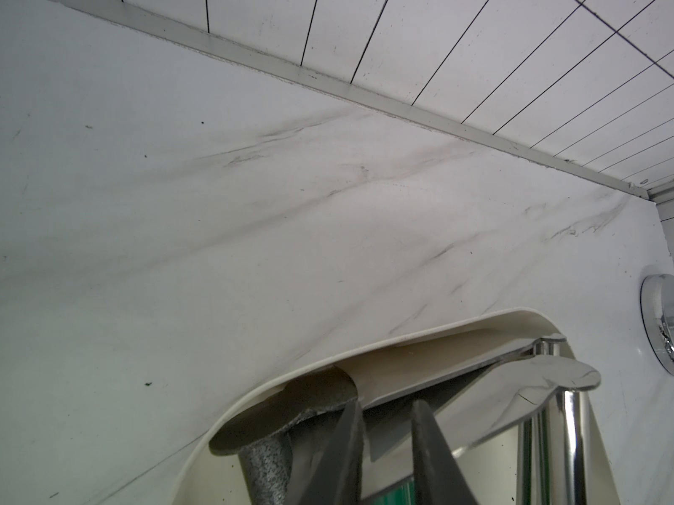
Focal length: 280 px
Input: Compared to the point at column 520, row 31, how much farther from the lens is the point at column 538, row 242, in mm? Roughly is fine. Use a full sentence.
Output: Relative to the camera, the point at column 538, row 242 is deeper than the point at column 520, row 31 by 75 mm.
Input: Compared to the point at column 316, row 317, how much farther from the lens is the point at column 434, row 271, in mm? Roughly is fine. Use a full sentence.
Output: Relative to the camera, the point at column 434, row 271 is deeper than the point at column 316, row 317 by 45 mm.
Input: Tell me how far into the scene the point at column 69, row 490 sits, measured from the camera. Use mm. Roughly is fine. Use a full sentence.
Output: Seen from the camera, the point at column 69, row 490 lies at a depth of 154 mm.
